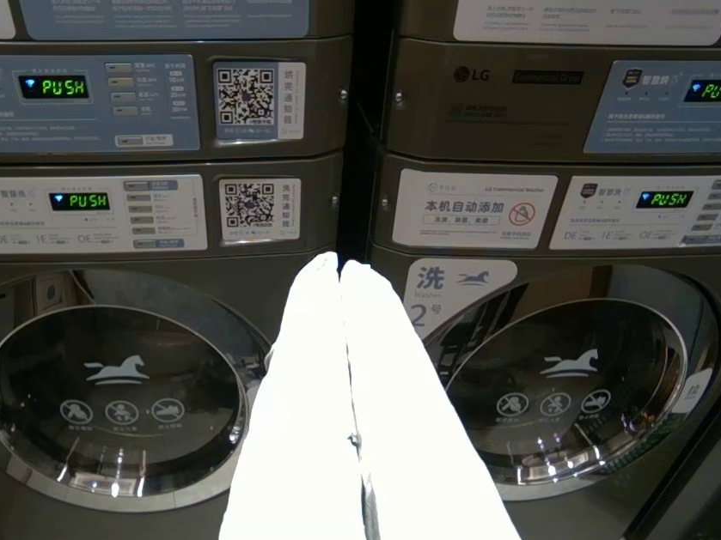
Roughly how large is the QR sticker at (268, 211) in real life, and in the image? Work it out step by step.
Real size ≈ 9.8 cm
Endpoints: (221, 211), (298, 211)
Size in the image = 298 - 221 = 77 px
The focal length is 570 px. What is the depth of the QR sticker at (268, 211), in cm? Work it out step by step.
Depth = focal length × real size / size in the image = 570 × 9.8 / 77 = 72.5 cm
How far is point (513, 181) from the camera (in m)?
0.690
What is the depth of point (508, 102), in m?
0.631
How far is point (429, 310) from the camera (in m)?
0.817
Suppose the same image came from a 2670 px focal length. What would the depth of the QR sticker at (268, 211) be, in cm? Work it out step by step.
Depth = focal length × real size / size in the image = 2670 × 9.8 / 77 = 339.8 cm
